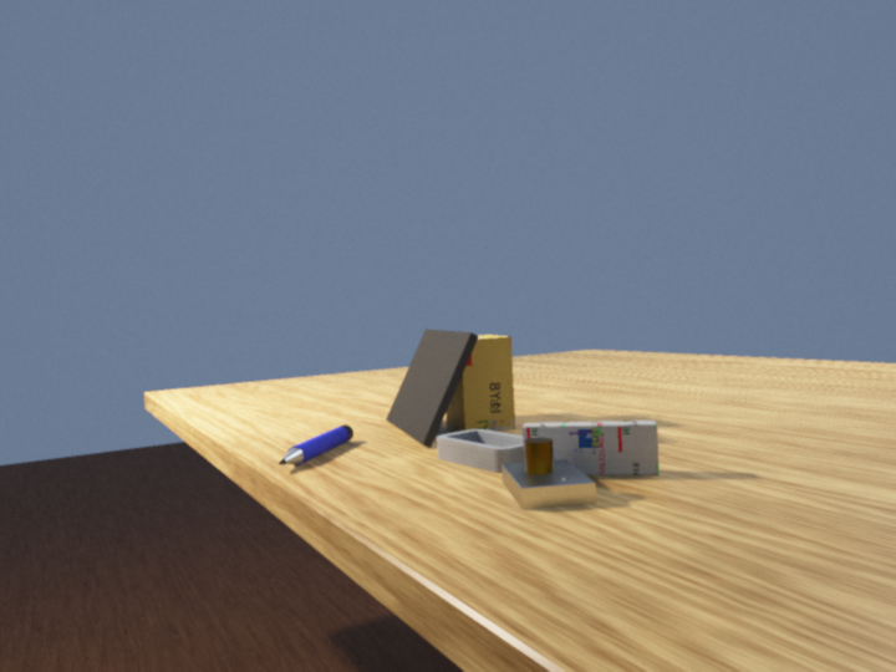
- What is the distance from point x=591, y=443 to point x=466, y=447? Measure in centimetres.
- 10.2 centimeters
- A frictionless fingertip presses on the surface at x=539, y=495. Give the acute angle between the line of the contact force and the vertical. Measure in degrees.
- 90°
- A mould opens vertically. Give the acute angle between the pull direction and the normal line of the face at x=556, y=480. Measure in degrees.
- 2°
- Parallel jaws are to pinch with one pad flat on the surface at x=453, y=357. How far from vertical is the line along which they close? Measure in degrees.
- 63°
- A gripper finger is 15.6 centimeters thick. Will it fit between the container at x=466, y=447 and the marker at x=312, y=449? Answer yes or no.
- No
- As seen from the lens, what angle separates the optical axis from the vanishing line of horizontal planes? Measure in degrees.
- 3°
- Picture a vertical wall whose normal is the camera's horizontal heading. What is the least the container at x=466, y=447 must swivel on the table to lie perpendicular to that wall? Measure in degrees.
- 37°
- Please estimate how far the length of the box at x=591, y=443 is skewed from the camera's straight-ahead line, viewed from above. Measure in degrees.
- 79°
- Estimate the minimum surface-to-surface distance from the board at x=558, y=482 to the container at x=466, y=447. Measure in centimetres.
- 2.8 centimeters
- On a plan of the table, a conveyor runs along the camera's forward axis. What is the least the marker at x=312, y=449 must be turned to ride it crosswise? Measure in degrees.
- 75°
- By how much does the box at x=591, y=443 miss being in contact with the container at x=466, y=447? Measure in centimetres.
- 0.6 centimeters
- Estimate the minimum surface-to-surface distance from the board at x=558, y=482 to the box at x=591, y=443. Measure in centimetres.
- 0.5 centimeters
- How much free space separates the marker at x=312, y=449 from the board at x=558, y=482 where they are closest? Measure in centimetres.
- 17.8 centimeters
